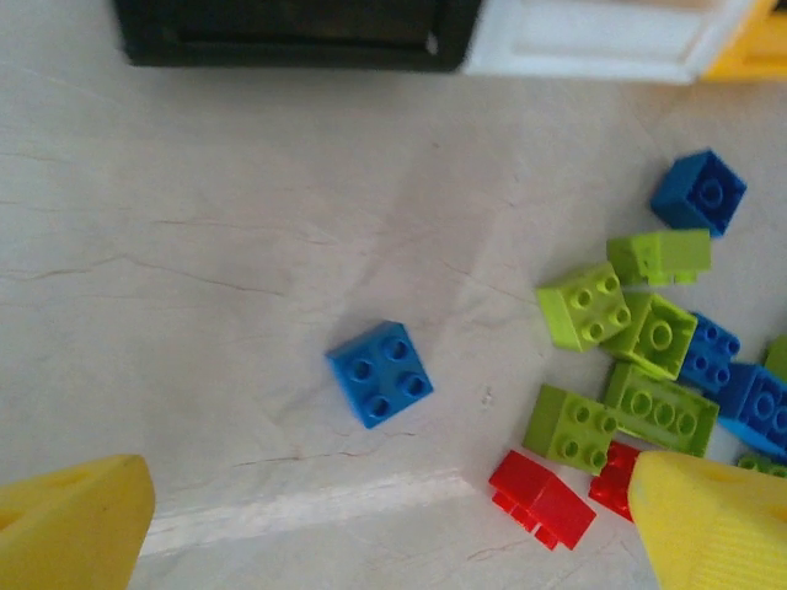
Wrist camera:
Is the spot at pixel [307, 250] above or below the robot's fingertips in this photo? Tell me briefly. The spot at pixel [307, 250] appears above the robot's fingertips in the photo.
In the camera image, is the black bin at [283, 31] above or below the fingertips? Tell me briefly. In the camera image, the black bin at [283, 31] is above the fingertips.
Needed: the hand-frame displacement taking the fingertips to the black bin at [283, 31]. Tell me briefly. Roughly 3 cm left, 8 cm up and 11 cm forward.
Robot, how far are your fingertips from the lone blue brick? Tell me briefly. Around 9 cm, I'd say.
